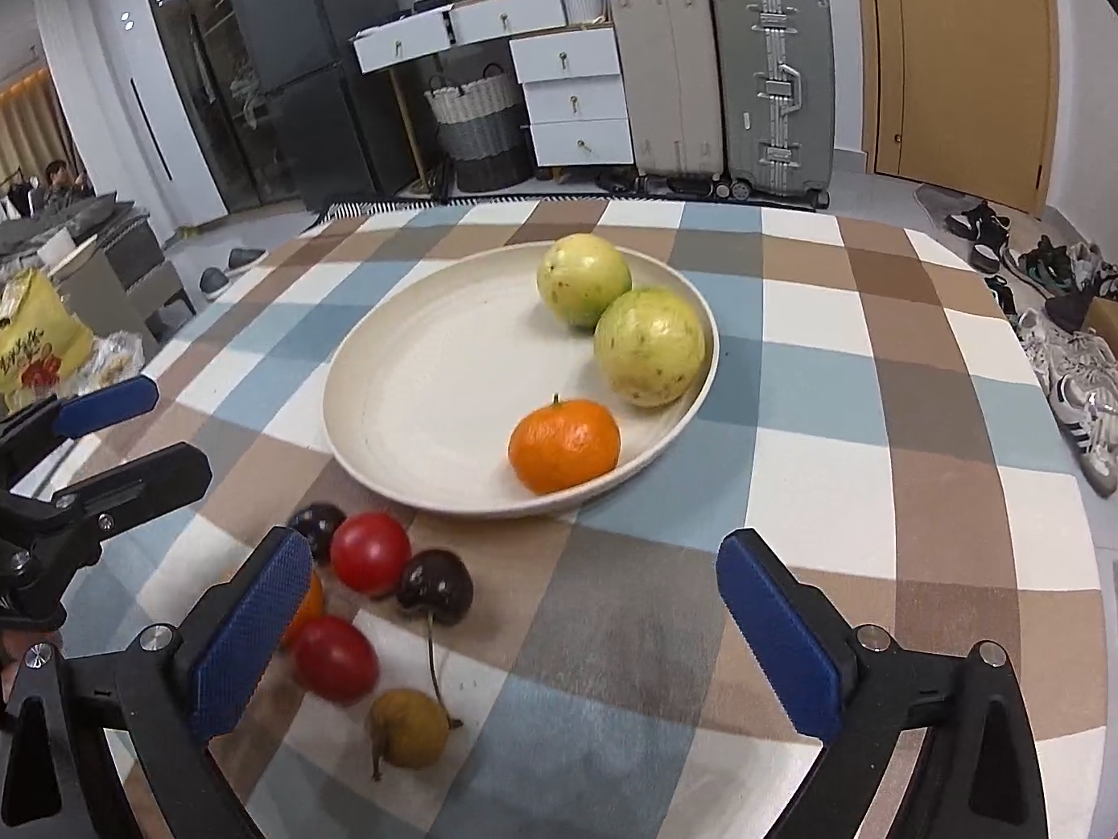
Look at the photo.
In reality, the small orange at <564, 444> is 41 mm wide.
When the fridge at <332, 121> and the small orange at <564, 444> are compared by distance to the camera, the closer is the small orange.
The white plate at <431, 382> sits 263 mm from the camera.
